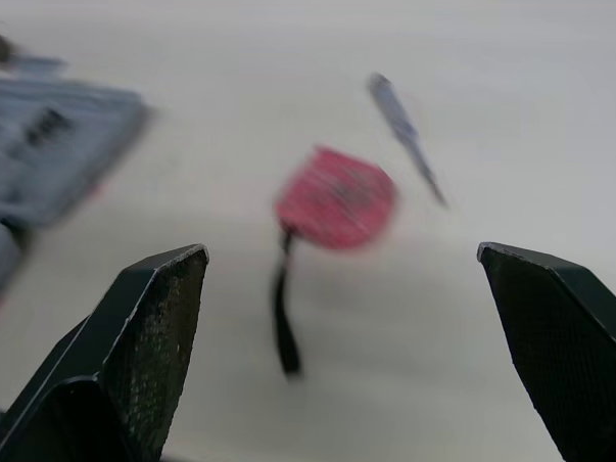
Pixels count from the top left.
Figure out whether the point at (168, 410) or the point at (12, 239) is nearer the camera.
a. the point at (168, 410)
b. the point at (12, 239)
a

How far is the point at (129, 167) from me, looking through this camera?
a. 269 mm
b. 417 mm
a

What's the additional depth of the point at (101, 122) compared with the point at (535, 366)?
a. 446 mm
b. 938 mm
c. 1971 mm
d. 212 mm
d

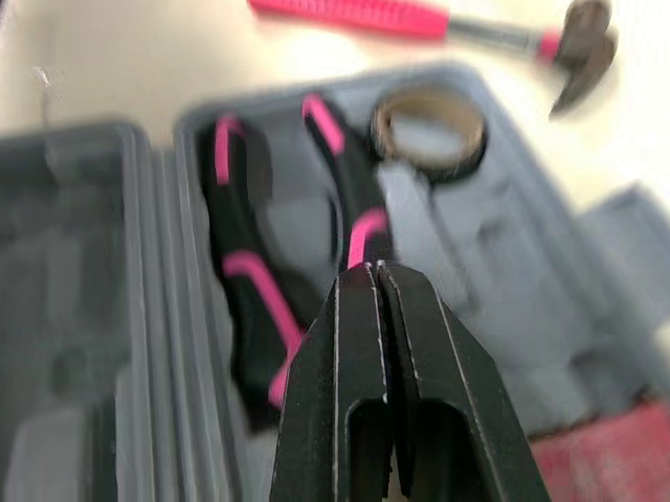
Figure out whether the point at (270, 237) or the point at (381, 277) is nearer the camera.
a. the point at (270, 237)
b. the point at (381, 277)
b

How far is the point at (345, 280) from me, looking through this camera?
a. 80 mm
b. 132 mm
a

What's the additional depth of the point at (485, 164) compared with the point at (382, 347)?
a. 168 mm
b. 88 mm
b

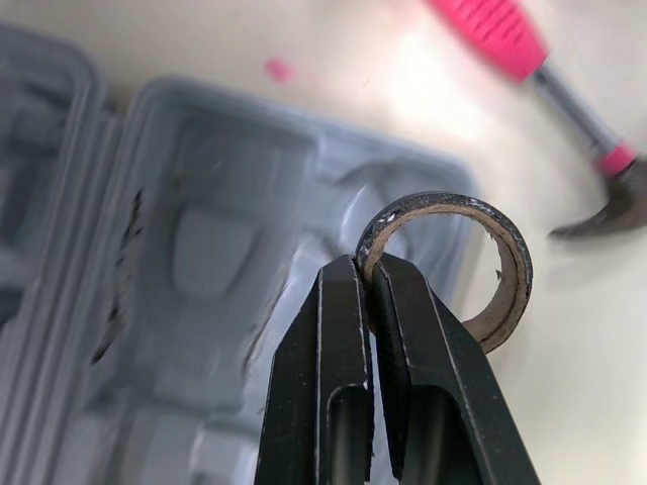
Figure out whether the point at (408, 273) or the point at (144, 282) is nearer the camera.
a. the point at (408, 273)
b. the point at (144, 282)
a

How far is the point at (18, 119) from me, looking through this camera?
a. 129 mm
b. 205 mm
a

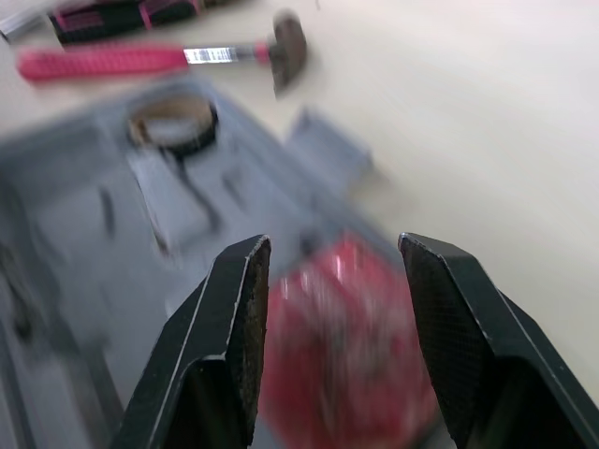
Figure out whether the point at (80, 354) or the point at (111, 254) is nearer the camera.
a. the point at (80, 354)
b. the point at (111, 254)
a

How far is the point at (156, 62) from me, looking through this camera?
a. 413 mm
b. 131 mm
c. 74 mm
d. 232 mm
d

